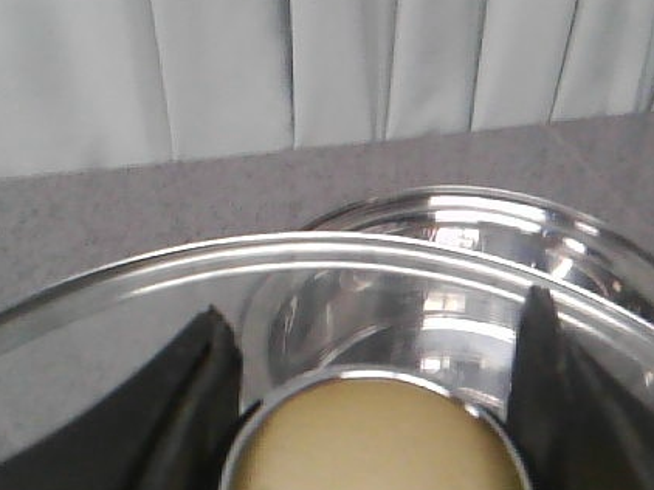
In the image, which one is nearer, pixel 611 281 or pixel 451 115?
pixel 611 281

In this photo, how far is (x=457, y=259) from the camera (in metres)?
0.205

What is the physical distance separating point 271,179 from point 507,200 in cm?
30.9

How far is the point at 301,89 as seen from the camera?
70.6 cm

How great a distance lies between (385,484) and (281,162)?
2.137ft

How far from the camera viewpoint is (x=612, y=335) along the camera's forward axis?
181 millimetres

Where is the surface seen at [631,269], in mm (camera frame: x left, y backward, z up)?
(-166, -404, -13)

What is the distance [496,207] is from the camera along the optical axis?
0.447 meters

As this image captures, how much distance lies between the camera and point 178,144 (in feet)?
2.377

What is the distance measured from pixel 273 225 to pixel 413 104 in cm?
20.7

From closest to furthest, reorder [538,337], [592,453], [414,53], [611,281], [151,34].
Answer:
[592,453]
[538,337]
[611,281]
[151,34]
[414,53]

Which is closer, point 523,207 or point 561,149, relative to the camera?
point 523,207

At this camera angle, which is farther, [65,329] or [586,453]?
[65,329]

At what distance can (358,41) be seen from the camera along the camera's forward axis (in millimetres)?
690

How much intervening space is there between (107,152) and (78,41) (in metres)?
0.113

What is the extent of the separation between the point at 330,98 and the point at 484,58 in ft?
0.528

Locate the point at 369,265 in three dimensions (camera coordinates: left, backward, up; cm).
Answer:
(-1.2, -21.1, -0.6)

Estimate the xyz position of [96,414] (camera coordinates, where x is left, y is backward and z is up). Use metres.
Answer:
(0.025, -0.089, -0.019)

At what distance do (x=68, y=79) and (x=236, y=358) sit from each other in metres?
0.602

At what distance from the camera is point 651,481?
7.7cm

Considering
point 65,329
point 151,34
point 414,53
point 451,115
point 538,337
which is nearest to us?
point 538,337

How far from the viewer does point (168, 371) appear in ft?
0.327

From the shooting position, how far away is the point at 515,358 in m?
0.128
